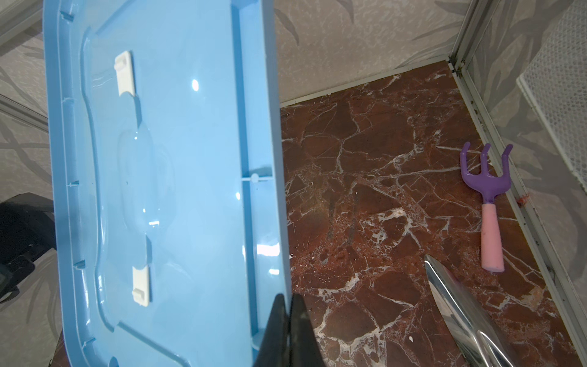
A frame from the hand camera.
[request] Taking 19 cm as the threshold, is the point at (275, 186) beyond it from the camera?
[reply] No.
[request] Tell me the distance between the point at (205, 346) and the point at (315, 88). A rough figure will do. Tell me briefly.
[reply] Around 61 cm.
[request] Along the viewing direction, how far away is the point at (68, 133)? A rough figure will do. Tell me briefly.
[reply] Somewhere near 18 cm.
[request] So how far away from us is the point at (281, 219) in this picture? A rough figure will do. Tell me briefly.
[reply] Somewhere near 8 cm.
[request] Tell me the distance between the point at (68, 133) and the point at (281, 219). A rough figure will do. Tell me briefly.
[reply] Close to 22 cm.
